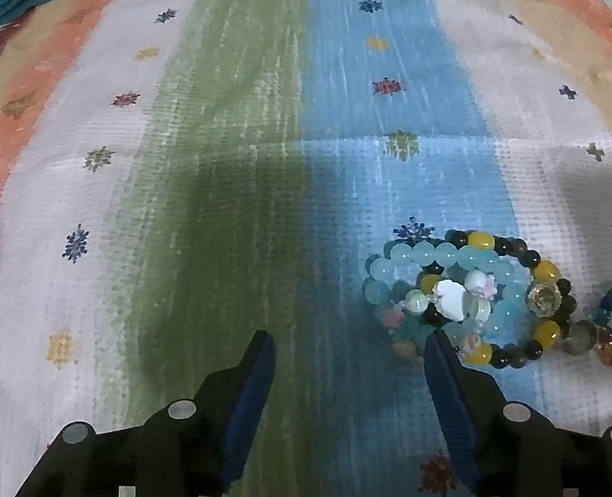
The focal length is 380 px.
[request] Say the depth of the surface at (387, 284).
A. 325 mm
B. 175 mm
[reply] B.
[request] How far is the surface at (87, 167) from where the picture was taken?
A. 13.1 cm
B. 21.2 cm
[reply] B.
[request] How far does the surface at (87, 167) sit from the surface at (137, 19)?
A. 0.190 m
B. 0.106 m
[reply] A.
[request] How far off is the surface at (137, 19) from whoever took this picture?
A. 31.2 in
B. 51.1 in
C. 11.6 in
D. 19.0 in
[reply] C.
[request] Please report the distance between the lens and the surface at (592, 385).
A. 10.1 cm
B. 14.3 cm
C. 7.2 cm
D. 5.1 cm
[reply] B.
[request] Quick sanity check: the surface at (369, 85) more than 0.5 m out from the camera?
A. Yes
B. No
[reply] B.
